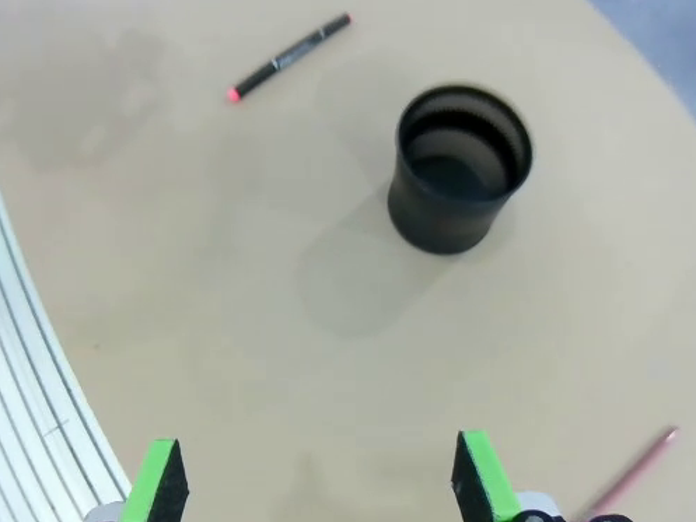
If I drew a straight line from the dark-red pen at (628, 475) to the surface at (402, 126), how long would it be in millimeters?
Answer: 308 mm
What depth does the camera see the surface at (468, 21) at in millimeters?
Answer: 439 mm
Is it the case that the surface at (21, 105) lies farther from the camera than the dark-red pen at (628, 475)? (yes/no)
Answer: yes
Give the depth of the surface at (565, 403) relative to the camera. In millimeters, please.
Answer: 347 mm
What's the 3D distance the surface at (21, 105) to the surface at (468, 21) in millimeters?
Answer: 448 mm
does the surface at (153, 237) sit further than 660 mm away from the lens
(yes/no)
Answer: no
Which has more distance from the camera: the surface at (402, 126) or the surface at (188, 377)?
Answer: the surface at (188, 377)
